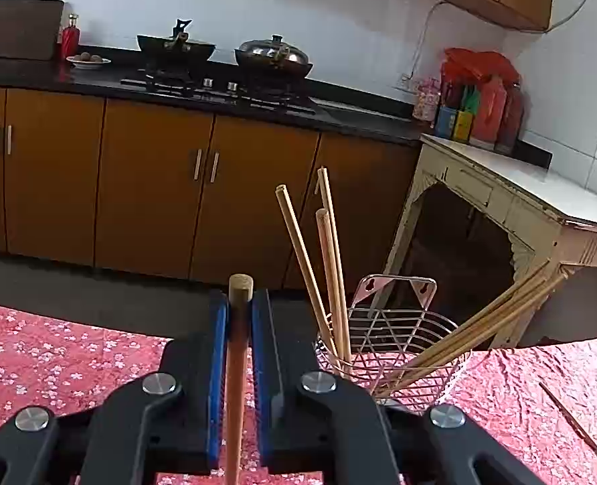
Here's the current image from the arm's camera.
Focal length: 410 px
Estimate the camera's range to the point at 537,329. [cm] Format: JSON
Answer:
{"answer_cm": 164}
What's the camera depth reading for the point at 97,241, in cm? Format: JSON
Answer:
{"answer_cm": 137}
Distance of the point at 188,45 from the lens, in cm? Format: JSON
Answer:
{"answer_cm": 127}
